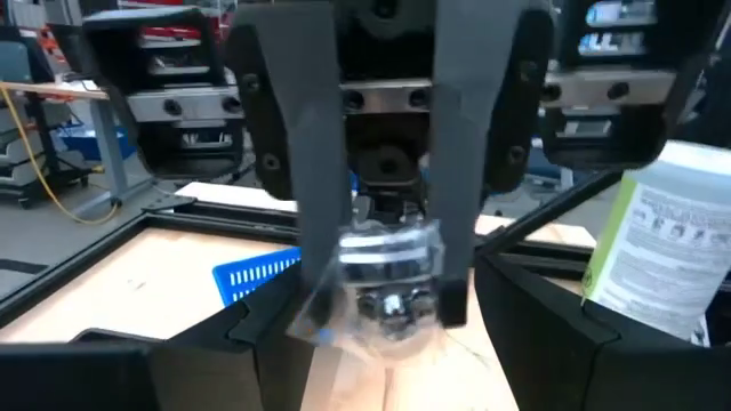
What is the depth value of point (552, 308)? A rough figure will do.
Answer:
7 centimeters
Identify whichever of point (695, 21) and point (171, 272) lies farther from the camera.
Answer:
point (171, 272)
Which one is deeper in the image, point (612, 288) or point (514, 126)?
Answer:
point (612, 288)
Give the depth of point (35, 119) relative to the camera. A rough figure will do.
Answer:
224 centimeters
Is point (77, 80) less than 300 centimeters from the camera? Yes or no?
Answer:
yes
